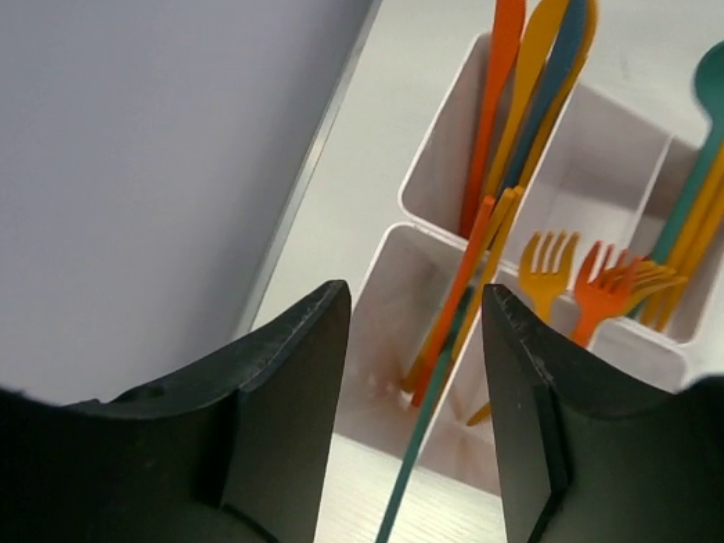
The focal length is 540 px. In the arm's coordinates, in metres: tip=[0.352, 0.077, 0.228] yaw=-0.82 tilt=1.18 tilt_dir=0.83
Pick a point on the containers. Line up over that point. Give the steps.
Containers: at (438, 161)
Going straight down, the gripper lands at: (462, 332)
Gap right in the picture: about -0.010 m
Gap up in the picture: about 0.079 m
Picture right, in the arm's axes = (cos(yaw), sin(yaw)) = (cos(-0.82), sin(-0.82)) = (0.682, -0.731)
Picture up, in the arm's axes = (-sin(yaw), cos(yaw)) = (0.731, 0.682)
Move = gap right * picture right + gap up * picture up = -0.010 * (0.682, -0.731) + 0.079 * (0.731, 0.682) = (0.051, 0.061) m
New position = tip + move = (0.352, 0.077) + (0.051, 0.061) = (0.403, 0.138) m
Length of the move = sqrt(0.051^2 + 0.061^2) = 0.080 m
Already lined up (within 0.02 m)? 0.080 >= 0.02, so no
